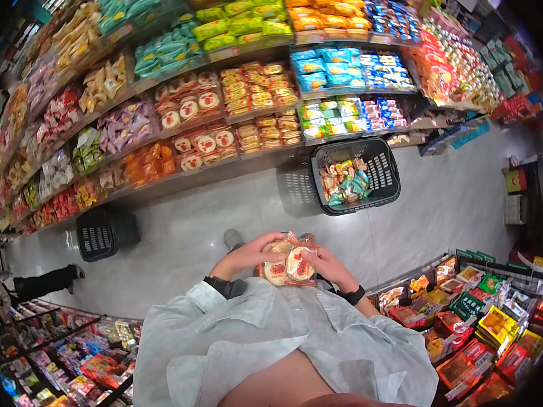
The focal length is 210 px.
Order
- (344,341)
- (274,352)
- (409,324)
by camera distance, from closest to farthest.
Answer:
1. (274,352)
2. (344,341)
3. (409,324)

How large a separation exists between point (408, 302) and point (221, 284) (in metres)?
1.543

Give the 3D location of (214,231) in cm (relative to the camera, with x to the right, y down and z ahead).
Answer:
(-42.6, 20.8, 152.4)

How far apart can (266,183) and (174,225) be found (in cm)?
81.1

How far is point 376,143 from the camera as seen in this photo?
110.2cm

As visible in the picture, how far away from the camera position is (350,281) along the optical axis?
0.450 m

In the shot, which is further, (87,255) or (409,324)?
(87,255)

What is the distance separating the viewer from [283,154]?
1303mm

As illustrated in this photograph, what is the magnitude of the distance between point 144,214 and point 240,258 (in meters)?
1.466

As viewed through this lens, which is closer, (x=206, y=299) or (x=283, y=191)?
(x=206, y=299)

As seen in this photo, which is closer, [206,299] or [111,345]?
[206,299]

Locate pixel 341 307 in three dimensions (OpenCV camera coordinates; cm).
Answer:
(12.9, 18.6, 32.7)

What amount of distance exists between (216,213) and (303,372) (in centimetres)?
142.7

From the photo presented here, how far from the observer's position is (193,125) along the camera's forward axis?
0.748 metres

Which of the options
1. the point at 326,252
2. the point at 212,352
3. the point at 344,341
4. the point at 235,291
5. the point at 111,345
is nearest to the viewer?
the point at 212,352

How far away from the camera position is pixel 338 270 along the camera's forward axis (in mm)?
454

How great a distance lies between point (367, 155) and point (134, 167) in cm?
140.1

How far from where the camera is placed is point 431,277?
1209 millimetres

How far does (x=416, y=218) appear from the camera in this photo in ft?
4.690

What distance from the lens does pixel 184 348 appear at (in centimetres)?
22.4

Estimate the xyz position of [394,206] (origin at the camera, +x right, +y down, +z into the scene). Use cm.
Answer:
(96.9, 2.2, 144.2)

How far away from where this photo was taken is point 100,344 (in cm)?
96.1

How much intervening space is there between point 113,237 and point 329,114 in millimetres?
1503
